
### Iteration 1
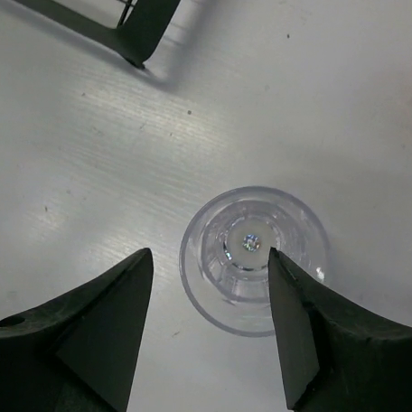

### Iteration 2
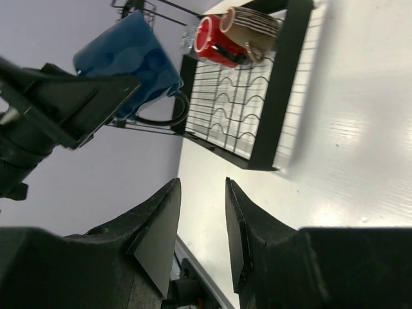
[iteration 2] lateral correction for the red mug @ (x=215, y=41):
right
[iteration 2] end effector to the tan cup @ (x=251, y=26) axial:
0.347 m
